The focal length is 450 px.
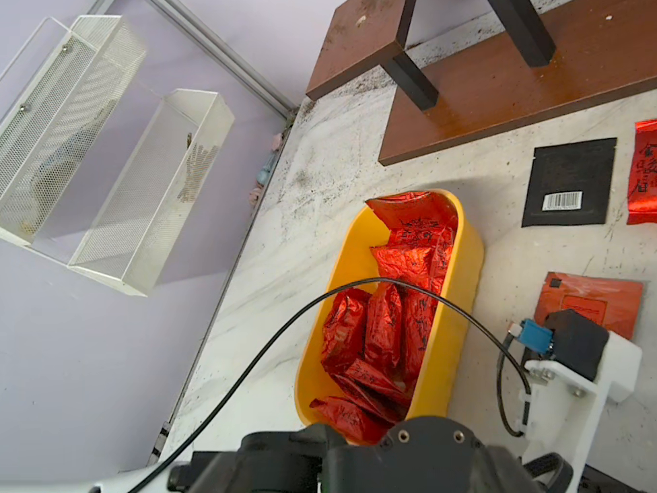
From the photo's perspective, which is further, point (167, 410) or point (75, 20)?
point (167, 410)

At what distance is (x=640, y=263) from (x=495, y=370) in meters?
0.147

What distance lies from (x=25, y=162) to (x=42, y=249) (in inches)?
7.10

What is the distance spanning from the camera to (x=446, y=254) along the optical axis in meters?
0.426

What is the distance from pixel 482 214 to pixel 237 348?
16.95 inches

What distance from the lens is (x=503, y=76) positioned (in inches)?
21.02

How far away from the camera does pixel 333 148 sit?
79.0 centimetres

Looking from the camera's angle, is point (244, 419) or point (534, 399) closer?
point (534, 399)

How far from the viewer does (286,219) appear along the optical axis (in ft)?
2.611

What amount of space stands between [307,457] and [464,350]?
0.244 metres

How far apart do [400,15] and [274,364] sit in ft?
1.459

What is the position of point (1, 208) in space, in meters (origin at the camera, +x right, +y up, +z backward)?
(-0.403, 0.046, -0.586)

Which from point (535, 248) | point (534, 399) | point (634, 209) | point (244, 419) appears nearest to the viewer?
point (534, 399)

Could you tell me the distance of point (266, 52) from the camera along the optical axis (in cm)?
90.5

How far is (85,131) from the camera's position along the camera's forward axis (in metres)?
0.671

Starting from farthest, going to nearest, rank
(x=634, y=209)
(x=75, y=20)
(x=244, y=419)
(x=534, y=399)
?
(x=75, y=20) → (x=244, y=419) → (x=634, y=209) → (x=534, y=399)

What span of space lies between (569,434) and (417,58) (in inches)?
24.11

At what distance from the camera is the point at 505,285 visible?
0.434 m

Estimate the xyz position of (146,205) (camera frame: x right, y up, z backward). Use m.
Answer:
(-0.306, 0.067, -0.786)

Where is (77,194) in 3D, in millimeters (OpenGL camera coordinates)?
(-413, 82, -773)

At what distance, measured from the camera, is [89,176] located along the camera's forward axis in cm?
78.7

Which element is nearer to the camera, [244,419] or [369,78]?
[244,419]

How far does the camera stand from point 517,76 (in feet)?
1.690
